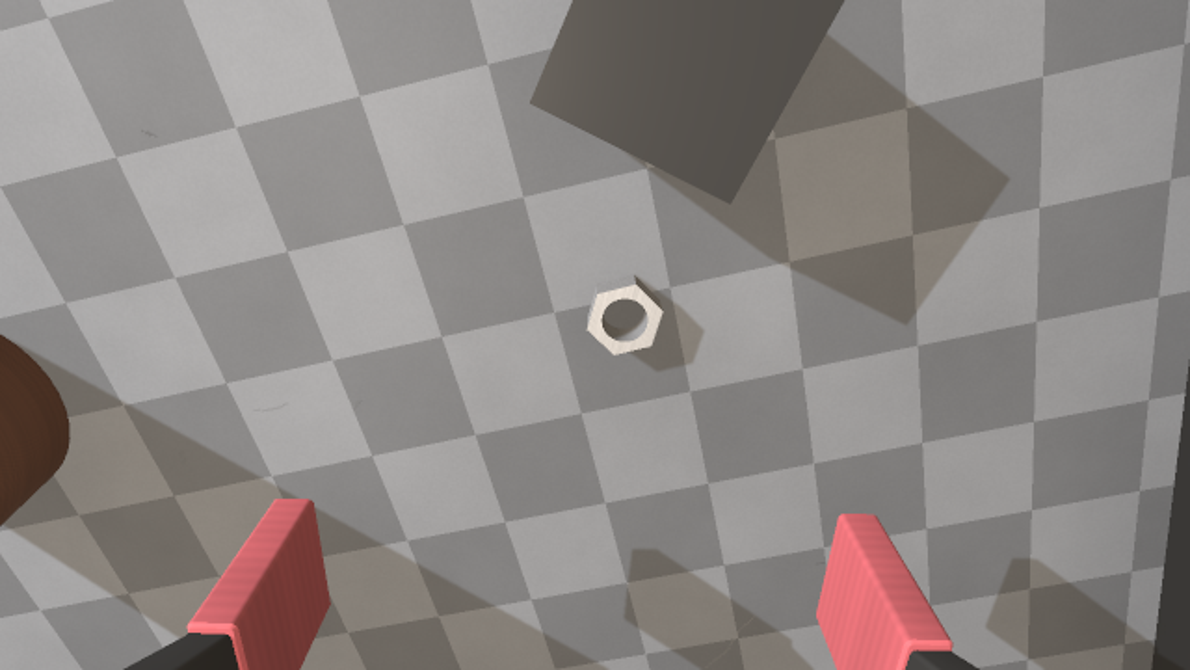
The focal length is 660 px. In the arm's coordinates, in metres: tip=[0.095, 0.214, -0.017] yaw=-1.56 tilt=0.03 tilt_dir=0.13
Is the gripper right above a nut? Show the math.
Nut: at (629, 334)
Spot straight below the gripper: (581, 425)
Error right in the image ≈ 0.011 m
Error up in the image ≈ 0.028 m
Image right, in the arm's axes = (cos(yaw), sin(yaw)) = (cos(-1.56), sin(-1.56)) = (0.011, -1.000)
Image up, in the arm's axes = (-sin(yaw), cos(yaw)) = (1.000, 0.011)
Move = error right · image right + error up · image up = 0.011 · (0.011, -1.000) + 0.028 · (1.000, 0.011) = (0.028, -0.011) m
Goal = tip + move = (0.095, 0.214) + (0.028, -0.011) = (0.123, 0.203) m
Distance to move = √(0.028² + (-0.011)²) = 0.030 m
Lined up (within 0.02 m)? 0.030 ≥ 0.02, so no
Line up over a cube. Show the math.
Cube: at (683, 79)
Spot straight below the gripper: (581, 425)
Error right in the image ≈ 0.015 m
Error up in the image ≈ 0.087 m
Image right, in the arm's axes = (cos(yaw), sin(yaw)) = (cos(-1.56), sin(-1.56)) = (0.011, -1.000)
Image up, in the arm's axes = (-sin(yaw), cos(yaw)) = (1.000, 0.011)
Move = error right · image right + error up · image up = 0.015 · (0.011, -1.000) + 0.087 · (1.000, 0.011) = (0.087, -0.014) m
Goal = tip + move = (0.095, 0.214) + (0.087, -0.014) = (0.182, 0.200) m
Distance to move = √(0.087² + (-0.014)²) = 0.088 m
Already lined up (within 0.02 m)? 0.088 ≥ 0.02, so no
